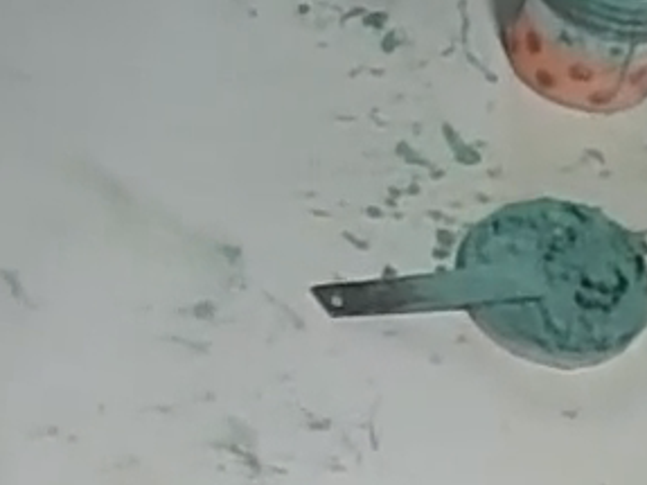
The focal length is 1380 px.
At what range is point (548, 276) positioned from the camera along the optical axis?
641mm

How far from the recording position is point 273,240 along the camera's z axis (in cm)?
64.8

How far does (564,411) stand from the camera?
618 mm

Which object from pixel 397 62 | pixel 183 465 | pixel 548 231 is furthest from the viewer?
pixel 397 62

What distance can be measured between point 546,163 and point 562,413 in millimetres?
140

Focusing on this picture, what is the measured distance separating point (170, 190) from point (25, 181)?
0.069 meters

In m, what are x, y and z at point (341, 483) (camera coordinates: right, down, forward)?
(0.007, 0.100, 0.580)

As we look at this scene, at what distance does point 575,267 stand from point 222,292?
0.160 metres

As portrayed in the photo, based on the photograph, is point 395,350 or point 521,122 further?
point 521,122

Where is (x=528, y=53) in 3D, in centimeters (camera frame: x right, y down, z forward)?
(10.1, -9.5, 71.3)

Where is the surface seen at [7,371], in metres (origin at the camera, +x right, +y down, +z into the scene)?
(-0.137, 0.056, 0.587)

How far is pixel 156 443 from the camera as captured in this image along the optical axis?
57.9 cm

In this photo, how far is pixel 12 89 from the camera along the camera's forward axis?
672mm

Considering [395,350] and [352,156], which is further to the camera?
[352,156]

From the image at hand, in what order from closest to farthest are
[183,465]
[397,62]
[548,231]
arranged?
1. [183,465]
2. [548,231]
3. [397,62]

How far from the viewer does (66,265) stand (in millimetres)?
620

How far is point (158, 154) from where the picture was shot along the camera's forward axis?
2.179 feet

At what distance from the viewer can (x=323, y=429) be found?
0.592m

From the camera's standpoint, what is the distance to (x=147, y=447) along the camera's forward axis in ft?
1.893

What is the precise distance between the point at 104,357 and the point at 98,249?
56mm

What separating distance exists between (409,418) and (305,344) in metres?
0.056

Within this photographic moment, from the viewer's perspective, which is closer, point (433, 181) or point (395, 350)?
point (395, 350)

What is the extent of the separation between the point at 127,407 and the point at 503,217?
19.9 cm
